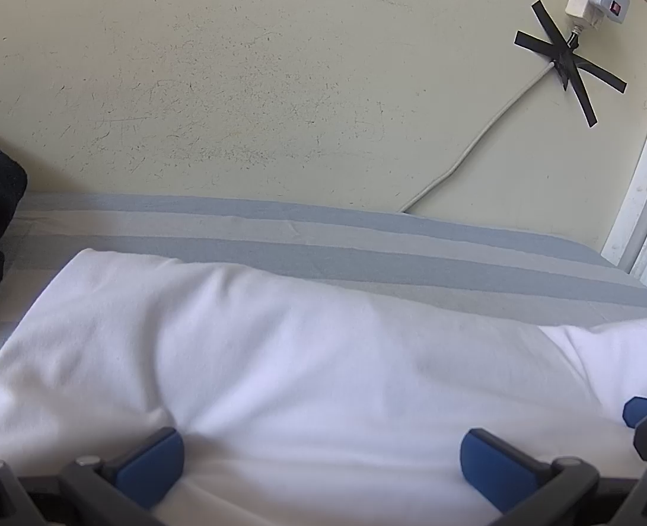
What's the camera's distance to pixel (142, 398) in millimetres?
Somewhere near 129 millimeters.
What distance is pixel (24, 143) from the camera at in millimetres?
Looks like 348 millimeters.
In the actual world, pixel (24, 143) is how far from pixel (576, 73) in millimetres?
They're about 634 millimeters apart.
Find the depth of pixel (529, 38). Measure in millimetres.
433 millimeters.
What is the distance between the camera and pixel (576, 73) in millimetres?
Somewhere near 464 millimeters.
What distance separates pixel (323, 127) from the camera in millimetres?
Pixel (323, 127) sits about 432 millimeters away.
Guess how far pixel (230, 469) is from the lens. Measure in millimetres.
Approximately 126 millimeters.
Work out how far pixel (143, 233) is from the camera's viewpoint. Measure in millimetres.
Roughly 314 millimeters.
